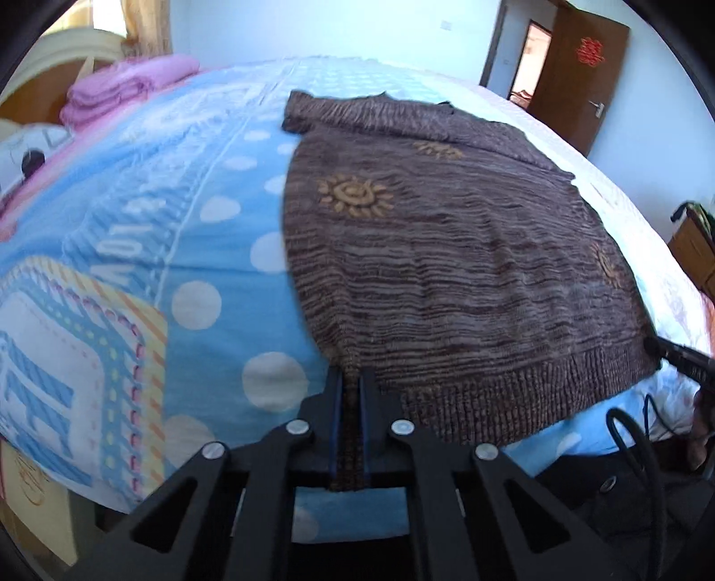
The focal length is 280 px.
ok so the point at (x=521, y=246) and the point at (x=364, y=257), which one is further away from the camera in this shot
The point at (x=521, y=246) is deeper.

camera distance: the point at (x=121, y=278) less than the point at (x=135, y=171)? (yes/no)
Yes

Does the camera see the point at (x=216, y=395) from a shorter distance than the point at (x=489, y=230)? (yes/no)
Yes

